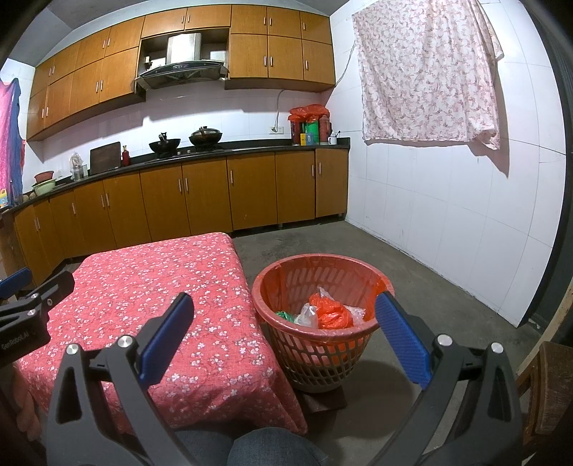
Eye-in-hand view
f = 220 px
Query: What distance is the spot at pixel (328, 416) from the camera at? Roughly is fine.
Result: 49 cm.
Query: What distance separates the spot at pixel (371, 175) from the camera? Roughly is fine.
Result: 174 cm.
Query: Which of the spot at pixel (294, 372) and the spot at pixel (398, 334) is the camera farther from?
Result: The spot at pixel (294, 372).
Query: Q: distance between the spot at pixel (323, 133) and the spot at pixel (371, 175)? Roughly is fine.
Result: 76 cm.
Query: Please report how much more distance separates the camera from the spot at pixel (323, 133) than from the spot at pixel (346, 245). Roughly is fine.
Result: 41 cm.
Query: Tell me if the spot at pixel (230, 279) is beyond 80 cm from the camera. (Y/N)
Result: N.
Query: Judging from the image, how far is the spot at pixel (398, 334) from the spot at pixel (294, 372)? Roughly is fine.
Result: 39 cm.
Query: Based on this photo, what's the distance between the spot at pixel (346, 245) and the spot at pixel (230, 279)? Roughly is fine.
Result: 141 cm.
